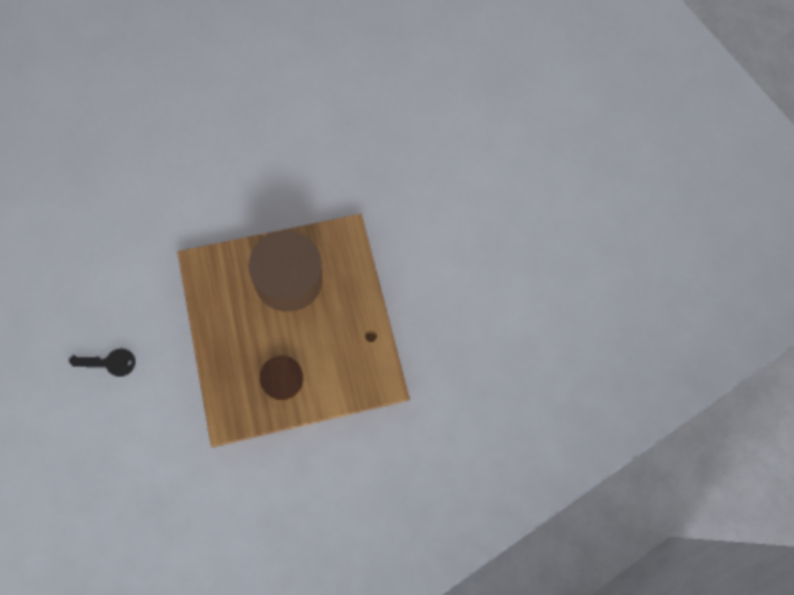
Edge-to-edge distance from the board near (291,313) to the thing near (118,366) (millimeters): 44
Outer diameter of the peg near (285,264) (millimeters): 52
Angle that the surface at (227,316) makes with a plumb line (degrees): 90
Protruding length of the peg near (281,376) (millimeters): 8
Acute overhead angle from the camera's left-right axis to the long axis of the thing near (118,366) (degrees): 10
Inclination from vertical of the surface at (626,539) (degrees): 90
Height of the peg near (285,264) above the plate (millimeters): 32
